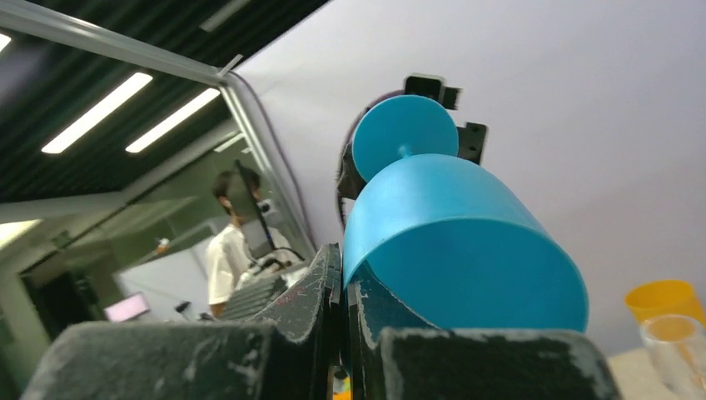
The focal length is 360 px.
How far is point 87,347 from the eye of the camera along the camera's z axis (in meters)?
0.032

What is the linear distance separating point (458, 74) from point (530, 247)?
0.708 meters

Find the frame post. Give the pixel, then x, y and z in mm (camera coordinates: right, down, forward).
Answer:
(264, 159), at (-218, -105, 884)

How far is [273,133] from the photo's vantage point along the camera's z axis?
898 mm

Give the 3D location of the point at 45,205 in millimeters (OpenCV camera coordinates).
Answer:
(-3096, 30, 3575)

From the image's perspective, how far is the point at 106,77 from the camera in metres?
2.391

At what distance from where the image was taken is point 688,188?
66.6cm

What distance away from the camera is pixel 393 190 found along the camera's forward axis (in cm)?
12.5

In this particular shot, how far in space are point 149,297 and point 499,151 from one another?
3.534 metres

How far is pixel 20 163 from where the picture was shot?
2.842 metres

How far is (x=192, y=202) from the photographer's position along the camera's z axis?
3.919 meters

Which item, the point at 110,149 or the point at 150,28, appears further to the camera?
the point at 110,149

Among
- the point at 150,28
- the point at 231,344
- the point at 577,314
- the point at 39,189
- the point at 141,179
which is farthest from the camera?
the point at 141,179

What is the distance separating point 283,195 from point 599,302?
0.730m

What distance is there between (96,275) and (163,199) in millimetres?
1265

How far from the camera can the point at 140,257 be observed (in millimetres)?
4055

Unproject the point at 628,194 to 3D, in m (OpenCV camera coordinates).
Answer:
(0.537, -0.015, 0.695)
